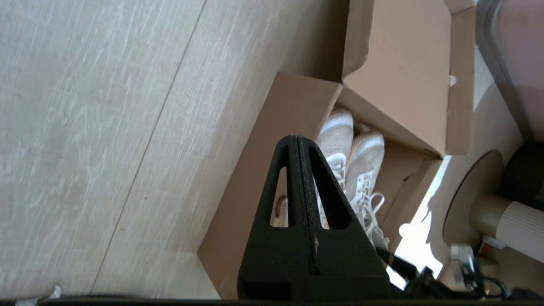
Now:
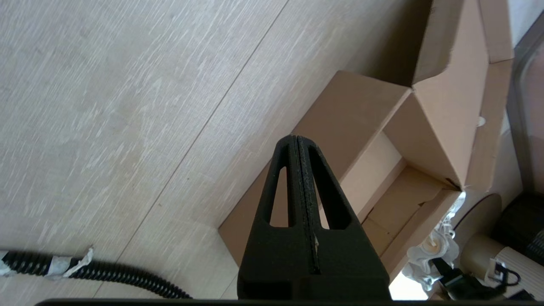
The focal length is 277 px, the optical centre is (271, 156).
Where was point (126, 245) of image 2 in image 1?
[97, 274]
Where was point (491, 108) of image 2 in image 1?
[460, 64]
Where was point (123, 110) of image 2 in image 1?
[53, 144]
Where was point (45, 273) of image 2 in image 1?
out of view
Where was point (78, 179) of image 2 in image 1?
[25, 221]
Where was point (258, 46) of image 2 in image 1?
[186, 51]
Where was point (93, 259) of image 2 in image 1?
[63, 295]
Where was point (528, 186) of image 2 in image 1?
[527, 136]
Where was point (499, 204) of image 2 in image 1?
[499, 159]
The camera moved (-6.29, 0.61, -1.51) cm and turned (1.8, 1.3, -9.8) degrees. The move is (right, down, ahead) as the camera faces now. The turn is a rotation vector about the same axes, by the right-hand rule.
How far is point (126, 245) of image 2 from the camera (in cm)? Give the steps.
Match in image 1: (97, 274)
Lens distortion: small
With the camera's turn undone = (97, 274) rotated by (-1.8, -1.3, 9.8) degrees = (67, 253)
Disparity in x = 67 - 126 = -59 px
Pixels from centre = 67 - 271 = -204 px
Depth = (focal length × move right - pixels from centre × move ahead) / disparity = (277 × (-6.29) - (-204) × (-1.51)) / (-59) = (-1742.33 - 308.04) / (-59) = -2050.37 / (-59) = 34.8 cm
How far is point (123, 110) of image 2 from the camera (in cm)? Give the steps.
Match in image 1: (53, 144)
Lens distortion: small
With the camera's turn undone = (53, 144) rotated by (-1.8, -1.3, 9.8) degrees = (48, 115)
Disparity in x = 48 - 123 = -75 px
Pixels from centre = 48 - 271 = -223 px
Depth = (focal length × move right - pixels from centre × move ahead) / disparity = (277 × (-6.29) - (-223) × (-1.51)) / (-75) = (-1742.33 - 336.73) / (-75) = -2079.06 / (-75) = 27.7 cm
